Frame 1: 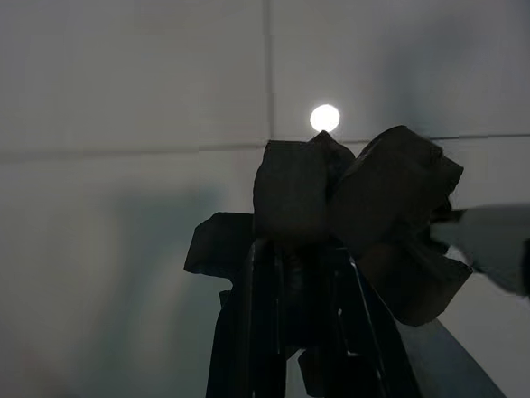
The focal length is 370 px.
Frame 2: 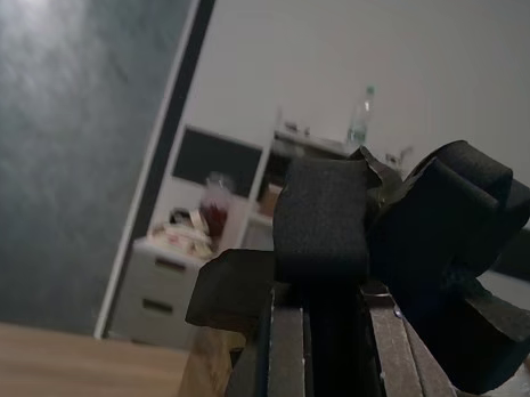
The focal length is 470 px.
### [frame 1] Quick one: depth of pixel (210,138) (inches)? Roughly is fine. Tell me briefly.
Roughly 24 inches.

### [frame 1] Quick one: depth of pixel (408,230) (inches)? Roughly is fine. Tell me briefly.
Close to 5 inches.

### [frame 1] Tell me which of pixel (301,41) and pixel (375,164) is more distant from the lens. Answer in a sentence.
Pixel (301,41) lies farther out.

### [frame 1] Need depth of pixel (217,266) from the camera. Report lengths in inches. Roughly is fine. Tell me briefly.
5 inches, roughly.

